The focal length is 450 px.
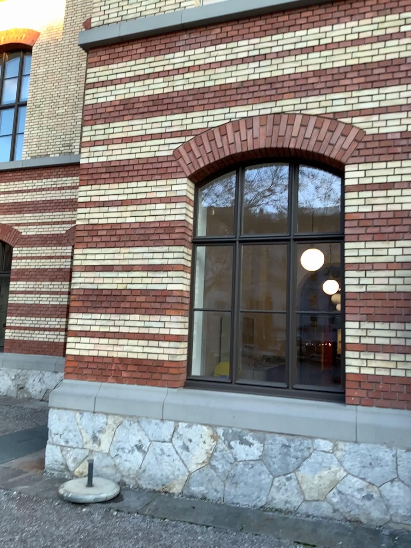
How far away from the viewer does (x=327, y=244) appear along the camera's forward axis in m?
4.73

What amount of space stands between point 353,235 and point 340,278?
443 millimetres

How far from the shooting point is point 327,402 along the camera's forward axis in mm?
4285

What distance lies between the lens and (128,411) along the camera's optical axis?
4879 millimetres

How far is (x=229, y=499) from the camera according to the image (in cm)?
429

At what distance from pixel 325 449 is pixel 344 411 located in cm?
39

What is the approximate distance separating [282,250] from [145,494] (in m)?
2.81

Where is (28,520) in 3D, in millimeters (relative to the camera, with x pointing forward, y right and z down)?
(3721, -1452, 2070)

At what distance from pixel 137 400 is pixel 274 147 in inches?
121

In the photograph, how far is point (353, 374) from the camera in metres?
4.27

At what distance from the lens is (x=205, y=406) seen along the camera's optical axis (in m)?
4.61

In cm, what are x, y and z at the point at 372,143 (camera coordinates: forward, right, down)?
(450, 167, -124)

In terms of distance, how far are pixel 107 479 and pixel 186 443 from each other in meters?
0.87

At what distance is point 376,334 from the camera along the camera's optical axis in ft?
13.9

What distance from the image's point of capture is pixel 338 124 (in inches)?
184

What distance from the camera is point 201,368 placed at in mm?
4992

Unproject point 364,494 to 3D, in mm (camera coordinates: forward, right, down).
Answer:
(4000, 1406, 1999)

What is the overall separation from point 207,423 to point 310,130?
320 centimetres
